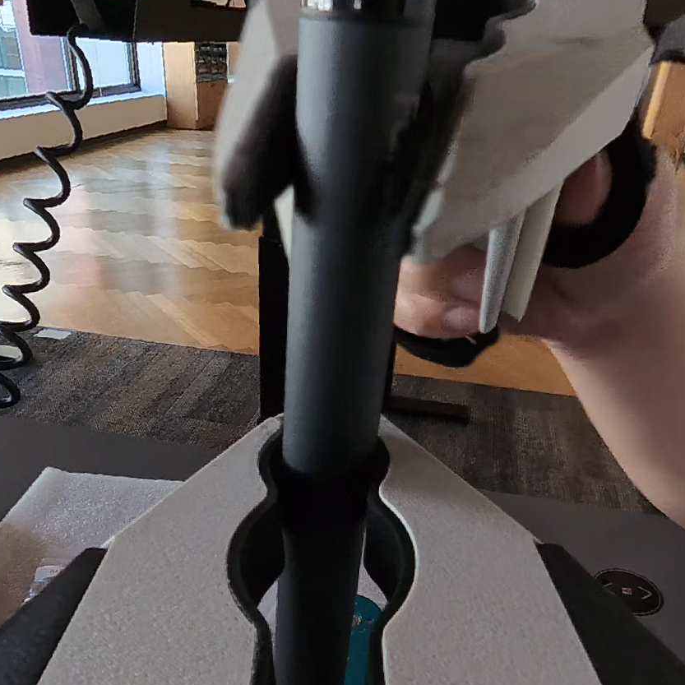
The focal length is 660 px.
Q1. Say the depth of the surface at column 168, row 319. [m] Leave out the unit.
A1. 2.580

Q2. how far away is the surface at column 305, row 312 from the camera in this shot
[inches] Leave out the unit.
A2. 3.9

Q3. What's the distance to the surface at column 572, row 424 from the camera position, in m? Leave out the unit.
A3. 1.978

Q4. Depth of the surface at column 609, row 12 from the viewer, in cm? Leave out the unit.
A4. 11.9

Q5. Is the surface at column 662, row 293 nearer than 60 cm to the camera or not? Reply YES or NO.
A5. YES

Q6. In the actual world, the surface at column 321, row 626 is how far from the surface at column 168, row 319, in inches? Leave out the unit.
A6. 100.4

